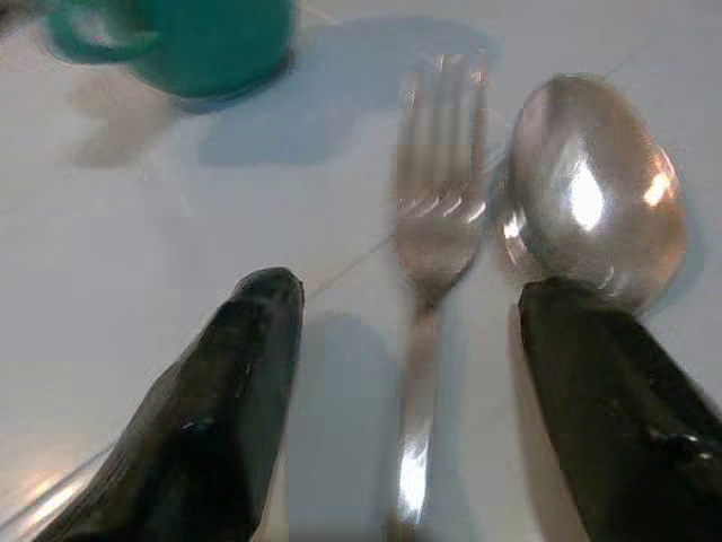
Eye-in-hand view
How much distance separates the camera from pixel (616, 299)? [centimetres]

10.0 centimetres

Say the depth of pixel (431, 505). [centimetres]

8.7 centimetres

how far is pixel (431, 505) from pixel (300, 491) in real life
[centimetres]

2.5 centimetres

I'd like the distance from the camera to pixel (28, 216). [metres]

0.154 metres

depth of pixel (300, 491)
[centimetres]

9.0 centimetres

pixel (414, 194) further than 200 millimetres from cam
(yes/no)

no

